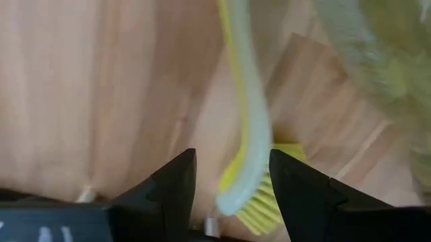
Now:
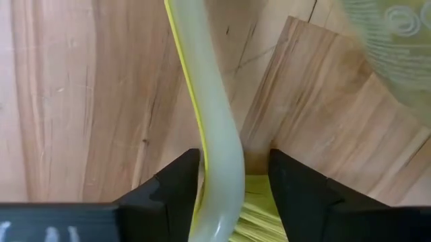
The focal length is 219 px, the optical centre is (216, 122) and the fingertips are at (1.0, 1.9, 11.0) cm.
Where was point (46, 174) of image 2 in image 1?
[106, 143]
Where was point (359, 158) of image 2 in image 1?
[340, 136]
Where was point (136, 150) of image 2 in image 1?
[174, 127]
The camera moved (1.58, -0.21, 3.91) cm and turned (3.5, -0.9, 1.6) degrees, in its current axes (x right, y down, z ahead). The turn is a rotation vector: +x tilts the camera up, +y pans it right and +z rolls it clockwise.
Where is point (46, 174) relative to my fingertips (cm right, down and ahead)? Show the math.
Match in image 1: (106, 143)
Lens distortion: small
Without the rotation = (106, 143) rotated by (-3.5, 0.9, -1.6) degrees = (110, 159)
Shift in x = 110 - 46 = 64 px
Pixels from centre = 110 - 216 = -106 px
Depth = (focal length * move right - pixels from centre * move ahead) / shift = (219 * 1.58 - (-106) * 3.91) / 64 = (346.02 - (-414.46)) / 64 = 760.48 / 64 = 11.9 cm
Right of the camera ≈ -9.4 cm
Down from the camera ≈ 2.9 cm
From the fingertips = (right, down, depth) - fingertips = (-9.4, 2.9, 11.9) - (1.0, 1.9, 11.0) = (-10.4, 1.0, 0.9) cm
Would closing now pinch that exact spot? no
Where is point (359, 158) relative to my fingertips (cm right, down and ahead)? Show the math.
Match in image 1: (340, 136)
Lens distortion: small
Without the rotation = (340, 136) rotated by (-3.5, 0.9, -1.6) degrees = (346, 146)
Shift in x = 346 - 359 = -13 px
Pixels from centre = 346 - 216 = 130 px
Depth = (focal length * move right - pixels from centre * move ahead) / shift = (219 * 1.58 - 130 * 3.91) / (-13) = (346.02 - 508.3) / (-13) = -162.28 / (-13) = 12.5 cm
Right of the camera = (x - centre x) * depth / focal length = (359 - 216) * 12.5 / 219 = 8.2 cm
Down from the camera = (y - centre y) * depth / focal length = (158 - 122) * 12.5 / 219 = 2.1 cm
From the fingertips = (right, down, depth) - fingertips = (8.2, 2.1, 12.5) - (1.0, 1.9, 11.0) = (7.2, 0.2, 1.5) cm
Would closing now pinch that exact spot? no
